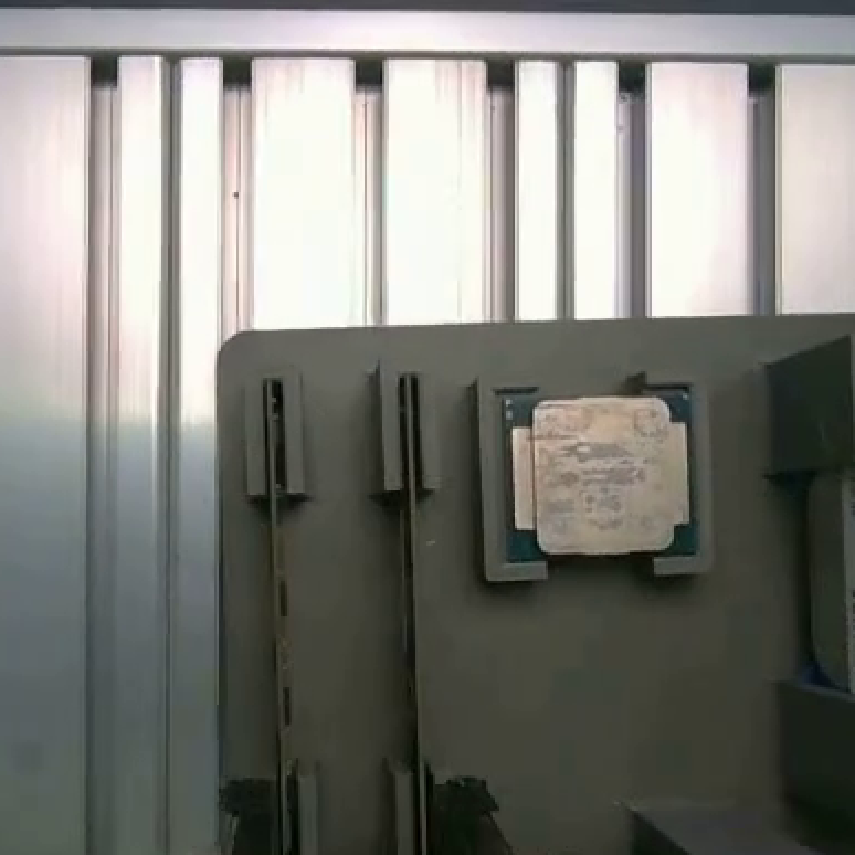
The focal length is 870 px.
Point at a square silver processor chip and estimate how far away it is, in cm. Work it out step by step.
Location: (608, 456)
Edge pixels: (533, 475), (688, 475)
Span in pixels = 688 − 533 = 155 px
Physical span ≈ 4.3 cm
Distance from the camera = focal length × physical span ÷ span in pixels = 870 × 4.3 ÷ 155 = 24.1 cm
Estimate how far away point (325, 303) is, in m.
0.260
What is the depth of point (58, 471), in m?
0.259
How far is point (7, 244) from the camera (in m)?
0.260
